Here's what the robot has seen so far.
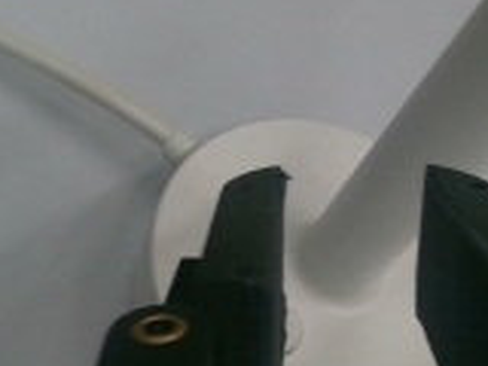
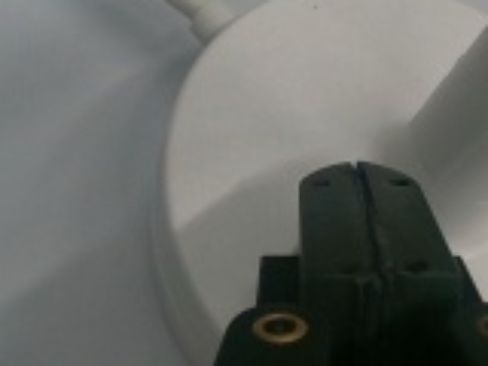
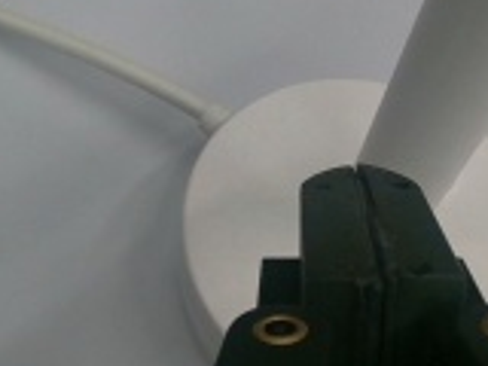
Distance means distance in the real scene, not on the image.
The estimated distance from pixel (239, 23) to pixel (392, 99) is 0.145 m.
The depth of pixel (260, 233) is 0.171 m.
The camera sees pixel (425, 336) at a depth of 0.077 m.
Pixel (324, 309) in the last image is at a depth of 0.078 m.
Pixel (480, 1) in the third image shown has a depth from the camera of 0.096 m.
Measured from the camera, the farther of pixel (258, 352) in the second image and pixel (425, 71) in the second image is pixel (425, 71) in the second image.
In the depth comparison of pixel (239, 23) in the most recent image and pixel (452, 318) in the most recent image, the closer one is pixel (452, 318) in the most recent image.
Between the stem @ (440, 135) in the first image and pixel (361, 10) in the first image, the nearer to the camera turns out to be the stem @ (440, 135) in the first image.
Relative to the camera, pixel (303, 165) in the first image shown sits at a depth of 0.199 m.
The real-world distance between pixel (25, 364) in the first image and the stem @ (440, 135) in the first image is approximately 0.124 m.
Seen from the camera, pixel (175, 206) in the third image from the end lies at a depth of 0.180 m.
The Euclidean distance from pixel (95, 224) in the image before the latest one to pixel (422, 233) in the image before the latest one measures 0.078 m.
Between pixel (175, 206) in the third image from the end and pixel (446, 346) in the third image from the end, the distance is 0.102 m.
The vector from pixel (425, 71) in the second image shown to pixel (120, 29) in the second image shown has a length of 0.074 m.
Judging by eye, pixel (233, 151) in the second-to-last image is 0.120 m from the camera.
